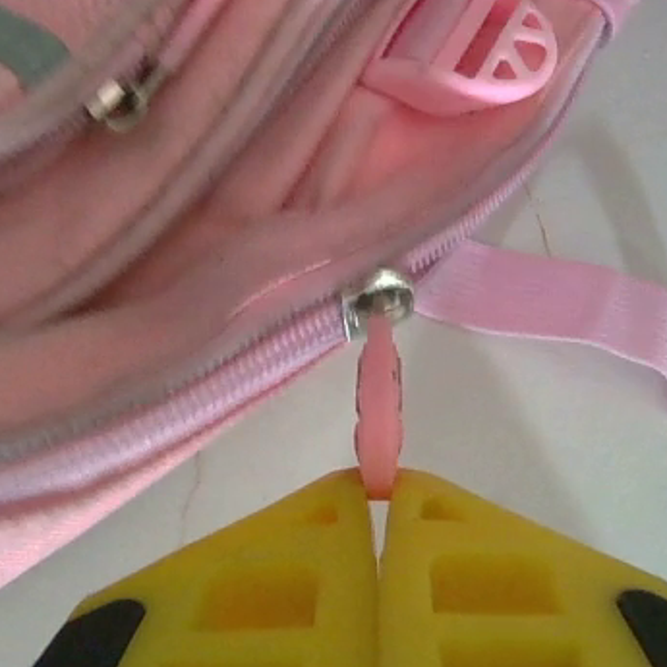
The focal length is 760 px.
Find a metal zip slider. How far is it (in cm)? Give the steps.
Pixel: (387, 296)
Opposite edges: (342, 316), (412, 286)
Apparent size = sqrt((412 - 342)**2 + (316 - 286)**2) = 76 px
True size ~ 1.3 cm
Depth = focal length * true size / apparent size = 760 * 1.3 / 76 = 13.0 cm
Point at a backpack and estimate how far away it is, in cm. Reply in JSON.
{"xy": [159, 74], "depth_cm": 13.7}
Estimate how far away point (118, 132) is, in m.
0.135
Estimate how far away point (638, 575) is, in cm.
6.7
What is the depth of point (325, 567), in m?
0.070
